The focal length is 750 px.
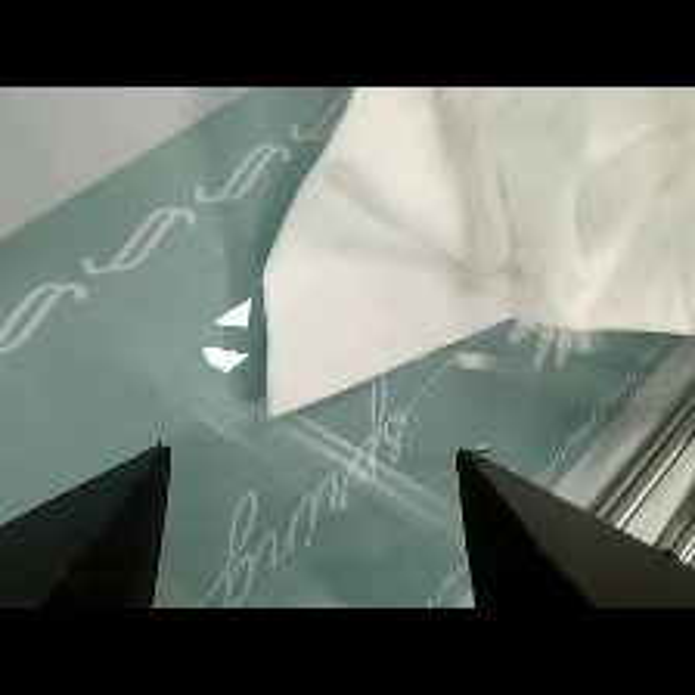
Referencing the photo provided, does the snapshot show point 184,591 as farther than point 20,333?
Yes

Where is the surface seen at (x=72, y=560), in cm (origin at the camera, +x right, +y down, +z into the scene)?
(-2.6, 2.1, 7.7)

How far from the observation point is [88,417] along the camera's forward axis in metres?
0.190

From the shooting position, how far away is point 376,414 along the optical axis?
0.271 metres

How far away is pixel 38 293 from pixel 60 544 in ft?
0.344

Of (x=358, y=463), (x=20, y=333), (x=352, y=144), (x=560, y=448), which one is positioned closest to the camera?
(x=20, y=333)

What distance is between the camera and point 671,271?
29.9 centimetres

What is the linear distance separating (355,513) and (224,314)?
4.18 inches

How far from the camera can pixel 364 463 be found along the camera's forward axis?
0.274m

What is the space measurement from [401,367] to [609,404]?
0.614 ft

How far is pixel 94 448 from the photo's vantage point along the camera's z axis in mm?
194

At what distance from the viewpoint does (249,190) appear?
204mm

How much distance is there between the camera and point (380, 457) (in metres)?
0.280

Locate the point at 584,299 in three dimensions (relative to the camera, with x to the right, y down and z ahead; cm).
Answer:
(10.0, -2.3, 28.6)

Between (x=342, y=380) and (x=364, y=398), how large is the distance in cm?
1.5

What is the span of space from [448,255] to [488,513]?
0.586ft

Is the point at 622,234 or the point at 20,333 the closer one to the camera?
the point at 20,333

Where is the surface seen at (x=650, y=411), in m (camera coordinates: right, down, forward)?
(0.197, 0.031, 0.450)

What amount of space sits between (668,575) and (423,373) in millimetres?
206

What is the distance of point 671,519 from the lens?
1.790 feet

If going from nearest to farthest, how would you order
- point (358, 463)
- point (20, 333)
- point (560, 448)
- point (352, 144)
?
1. point (20, 333)
2. point (352, 144)
3. point (358, 463)
4. point (560, 448)

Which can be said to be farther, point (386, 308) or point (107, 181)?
point (386, 308)

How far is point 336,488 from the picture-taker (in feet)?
0.876
